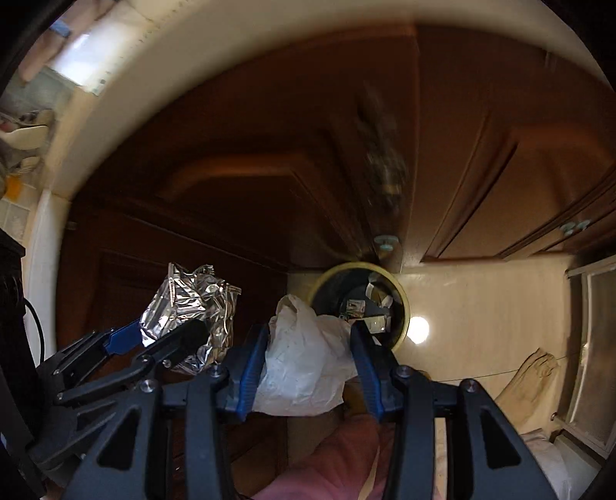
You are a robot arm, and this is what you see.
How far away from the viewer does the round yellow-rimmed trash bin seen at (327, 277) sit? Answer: 53.9 cm
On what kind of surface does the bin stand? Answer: A pale, glossy tiled floor
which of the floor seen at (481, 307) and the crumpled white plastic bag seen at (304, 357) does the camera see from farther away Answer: the floor
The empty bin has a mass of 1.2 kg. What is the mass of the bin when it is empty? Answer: The empty bin has a mass of 1.2 kg.
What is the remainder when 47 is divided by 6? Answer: Five
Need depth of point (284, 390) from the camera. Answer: 9.8 cm
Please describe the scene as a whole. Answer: The wide-angle view looks down past a row of dark reddish-brown wooden cabinet doors to a pale, shiny floor. Black and blue gripper jaws hold a crumpled white plastic bag beside a round bin with a yellowish rim, and a piece of crumpled silver foil appears to the left. Part of a person in pinkish clothing is visible at the bottom.
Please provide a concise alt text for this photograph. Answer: A gripper holds a crumpled white plastic bag near a round bin in front of dark wooden cabinets.
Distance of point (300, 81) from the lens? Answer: 8.9 cm
